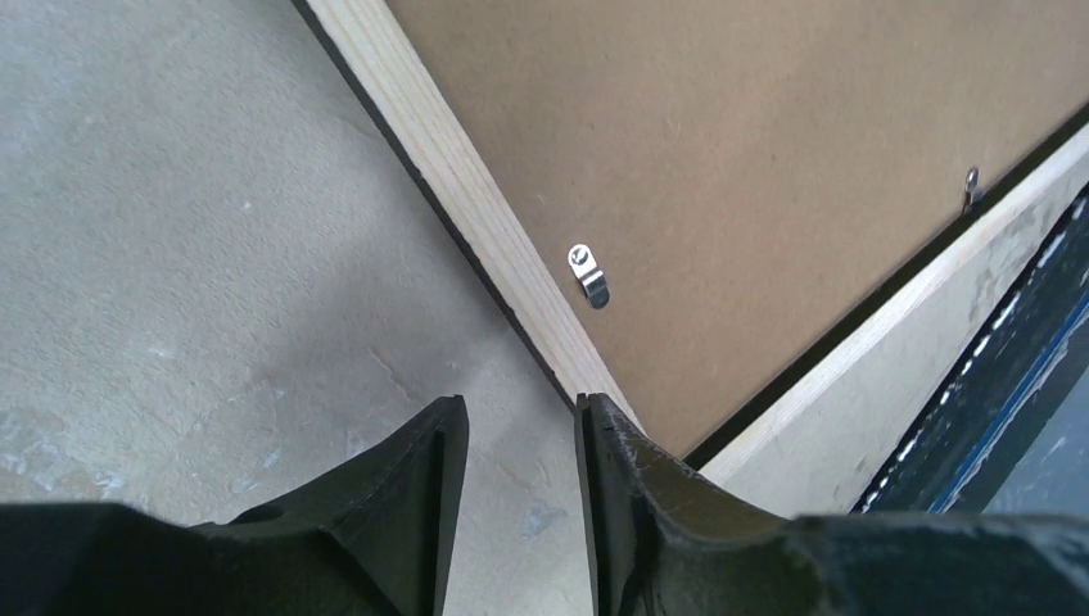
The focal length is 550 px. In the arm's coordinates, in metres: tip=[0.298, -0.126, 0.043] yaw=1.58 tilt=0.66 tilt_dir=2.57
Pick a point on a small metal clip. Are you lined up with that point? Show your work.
Small metal clip: pixel (579, 257)
Spot straight below the gripper: (487, 363)
Gap right in the picture ≈ 0.027 m
Gap up in the picture ≈ 0.035 m
Picture right, in the arm's axes = (cos(yaw), sin(yaw)) = (cos(1.58), sin(1.58)) = (-0.009, 1.000)
Picture up, in the arm's axes = (-sin(yaw), cos(yaw)) = (-1.000, -0.009)
Move = gap right · picture right + gap up · picture up = 0.027 · (-0.009, 1.000) + 0.035 · (-1.000, -0.009) = (-0.035, 0.027) m
Target = tip + move = (0.298, -0.126) + (-0.035, 0.027) = (0.263, -0.099) m
Distance to move = √((-0.035)² + 0.027²) = 0.044 m
Lined up (within 0.02 m)? 0.044 ≥ 0.02, so no
